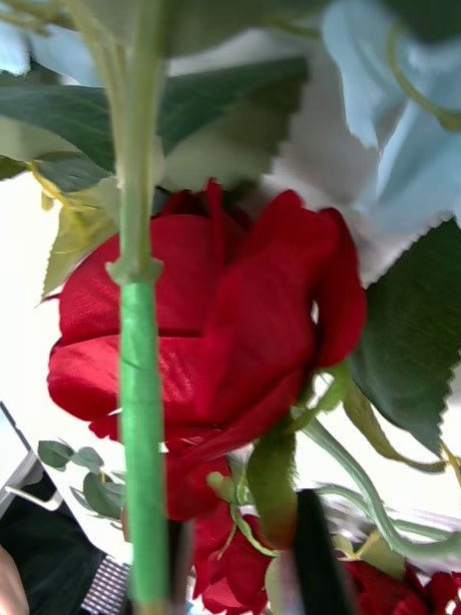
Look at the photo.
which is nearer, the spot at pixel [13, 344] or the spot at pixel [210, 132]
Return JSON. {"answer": "spot at pixel [210, 132]"}
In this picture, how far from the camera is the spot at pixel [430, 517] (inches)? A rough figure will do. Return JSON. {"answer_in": 8}
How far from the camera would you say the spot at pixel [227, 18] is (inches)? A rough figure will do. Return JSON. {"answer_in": 3}
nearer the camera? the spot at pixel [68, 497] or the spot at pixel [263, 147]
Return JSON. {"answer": "spot at pixel [263, 147]"}
